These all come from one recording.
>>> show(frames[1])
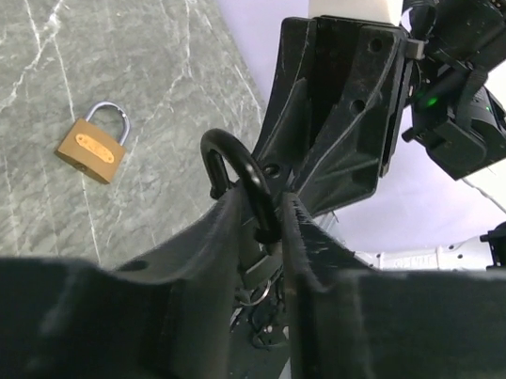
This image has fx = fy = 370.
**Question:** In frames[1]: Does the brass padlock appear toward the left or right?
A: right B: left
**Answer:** B

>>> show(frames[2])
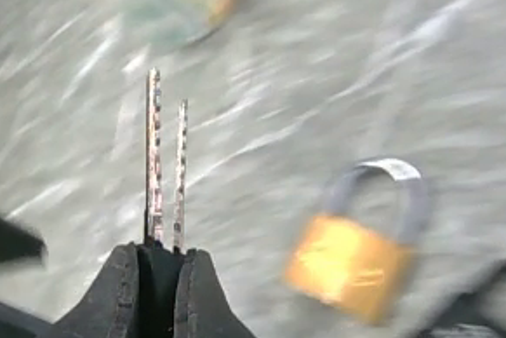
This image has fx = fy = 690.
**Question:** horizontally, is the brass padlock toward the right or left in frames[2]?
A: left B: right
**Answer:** B

